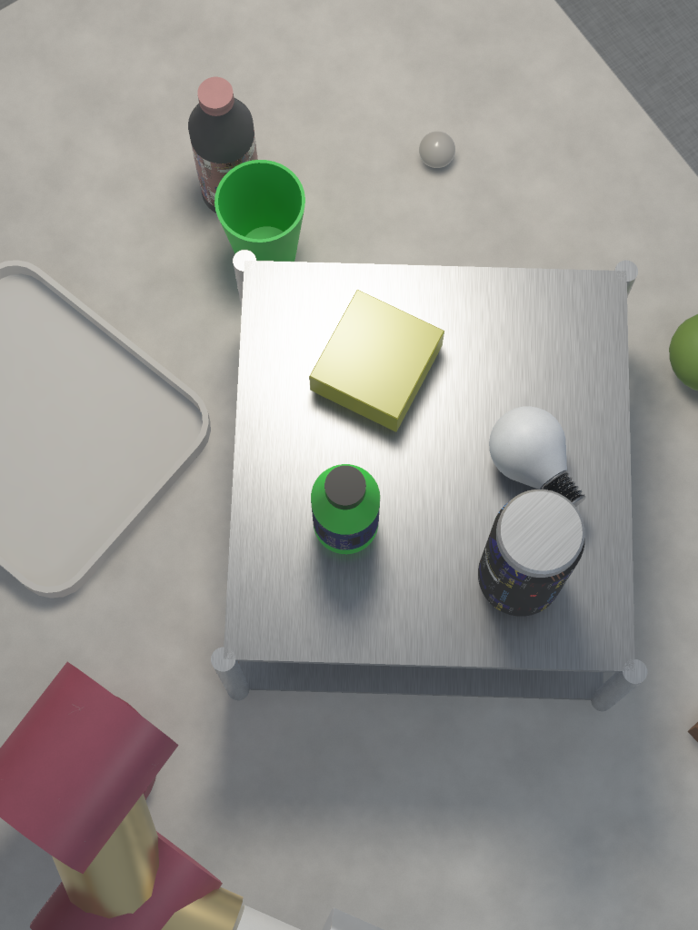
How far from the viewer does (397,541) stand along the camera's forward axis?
1222 millimetres

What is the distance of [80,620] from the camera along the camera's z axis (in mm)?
1373

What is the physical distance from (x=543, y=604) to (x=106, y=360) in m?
0.500

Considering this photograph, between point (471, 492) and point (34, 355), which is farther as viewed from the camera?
point (34, 355)

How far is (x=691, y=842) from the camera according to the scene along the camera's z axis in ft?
4.328

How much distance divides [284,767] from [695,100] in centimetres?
157.9

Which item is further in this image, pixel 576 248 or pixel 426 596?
pixel 576 248

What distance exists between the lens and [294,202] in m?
1.403

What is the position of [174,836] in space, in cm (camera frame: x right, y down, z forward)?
(-14.9, 31.5, 132.1)

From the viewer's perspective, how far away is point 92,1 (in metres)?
1.548

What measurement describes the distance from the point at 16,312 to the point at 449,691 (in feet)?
1.745

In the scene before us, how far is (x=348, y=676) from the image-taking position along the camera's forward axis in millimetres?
1351

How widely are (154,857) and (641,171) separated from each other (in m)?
0.833

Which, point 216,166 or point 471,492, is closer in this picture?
point 471,492

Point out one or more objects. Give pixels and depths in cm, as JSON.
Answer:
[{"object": "cup", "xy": [262, 210], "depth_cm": 144.8}, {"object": "box", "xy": [376, 360], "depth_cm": 122.8}]

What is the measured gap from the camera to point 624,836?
1320mm

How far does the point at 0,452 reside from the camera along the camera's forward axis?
1.414m

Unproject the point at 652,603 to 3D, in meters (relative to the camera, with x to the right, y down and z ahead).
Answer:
(0.268, 0.123, 1.377)
